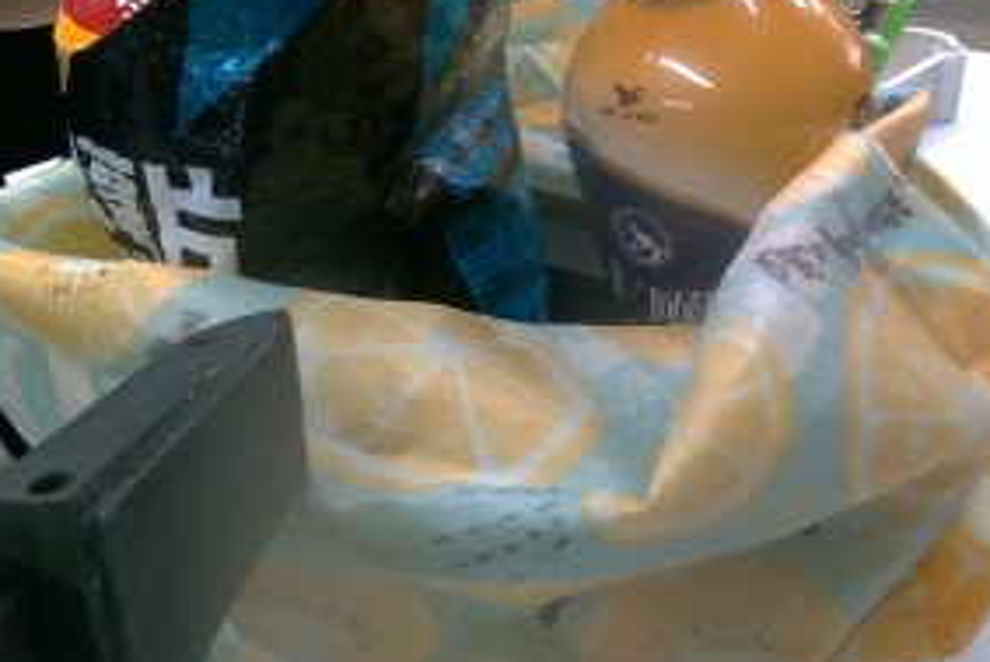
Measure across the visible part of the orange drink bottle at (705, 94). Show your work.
Real span ≈ 5.6 cm
Edge pixels: (564, 94), (872, 94)
Span in the image = 872 - 564 = 308 px
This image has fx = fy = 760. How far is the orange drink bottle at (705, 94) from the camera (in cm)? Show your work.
Distance from the camera = focal length * real span / span in the image = 760 * 5.6 / 308 = 13.8 cm
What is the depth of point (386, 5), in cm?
11.2
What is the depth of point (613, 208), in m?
0.146
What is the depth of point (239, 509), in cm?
6.7
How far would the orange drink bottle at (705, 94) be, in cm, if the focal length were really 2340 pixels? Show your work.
Distance from the camera = focal length * real span / span in the image = 2340 * 5.6 / 308 = 42.5 cm
